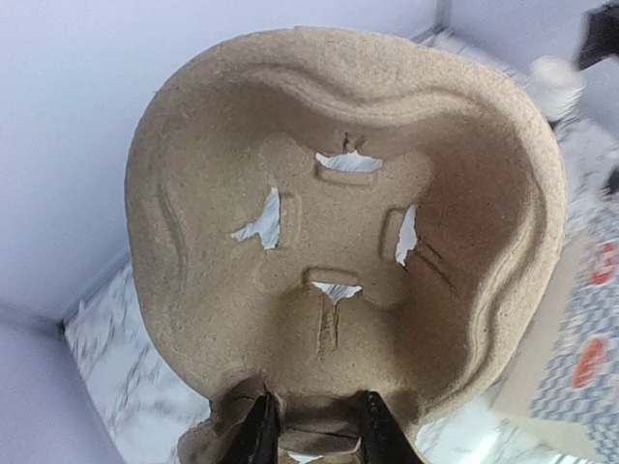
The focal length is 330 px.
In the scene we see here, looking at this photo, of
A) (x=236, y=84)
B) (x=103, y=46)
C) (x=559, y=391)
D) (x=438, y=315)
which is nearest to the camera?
(x=236, y=84)

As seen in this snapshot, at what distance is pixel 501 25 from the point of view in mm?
590

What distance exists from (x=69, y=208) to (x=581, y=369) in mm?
672

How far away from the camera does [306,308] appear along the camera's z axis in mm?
115

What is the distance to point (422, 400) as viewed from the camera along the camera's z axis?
88 millimetres

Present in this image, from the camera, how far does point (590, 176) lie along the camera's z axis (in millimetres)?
477

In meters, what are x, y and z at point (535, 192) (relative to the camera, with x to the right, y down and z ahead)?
(0.050, -0.010, 0.063)

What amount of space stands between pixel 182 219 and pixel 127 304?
53.9 centimetres

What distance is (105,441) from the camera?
0.398 metres

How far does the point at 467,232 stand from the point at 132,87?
48.0 cm

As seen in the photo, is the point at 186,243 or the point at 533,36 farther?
the point at 533,36

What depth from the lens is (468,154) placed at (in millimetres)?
76

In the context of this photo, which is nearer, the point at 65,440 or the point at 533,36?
the point at 65,440

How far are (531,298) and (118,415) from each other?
58.4 cm

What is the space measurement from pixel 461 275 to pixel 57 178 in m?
0.525

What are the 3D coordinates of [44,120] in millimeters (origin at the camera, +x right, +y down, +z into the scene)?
(-364, -159, 313)

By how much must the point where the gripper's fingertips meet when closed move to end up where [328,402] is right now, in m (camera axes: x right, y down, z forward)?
(0.003, -0.002, 0.001)

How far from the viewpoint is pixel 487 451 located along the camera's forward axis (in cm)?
32.8

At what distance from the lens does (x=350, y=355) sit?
103 mm

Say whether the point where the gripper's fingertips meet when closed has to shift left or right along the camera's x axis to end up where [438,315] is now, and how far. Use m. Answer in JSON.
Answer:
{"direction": "right", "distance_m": 0.037}

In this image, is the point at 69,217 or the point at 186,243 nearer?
the point at 186,243

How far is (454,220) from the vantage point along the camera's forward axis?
90 millimetres

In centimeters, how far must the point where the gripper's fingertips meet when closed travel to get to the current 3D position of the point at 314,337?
2.4

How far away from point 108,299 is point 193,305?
55.6 centimetres

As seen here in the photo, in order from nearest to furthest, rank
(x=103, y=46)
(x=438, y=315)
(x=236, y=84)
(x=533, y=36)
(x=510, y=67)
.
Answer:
(x=236, y=84), (x=438, y=315), (x=103, y=46), (x=533, y=36), (x=510, y=67)

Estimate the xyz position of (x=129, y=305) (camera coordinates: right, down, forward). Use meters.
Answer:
(-0.327, 0.118, 0.502)

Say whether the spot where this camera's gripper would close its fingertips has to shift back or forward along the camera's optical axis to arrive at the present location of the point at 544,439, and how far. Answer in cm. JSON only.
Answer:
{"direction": "forward", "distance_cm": 20.3}
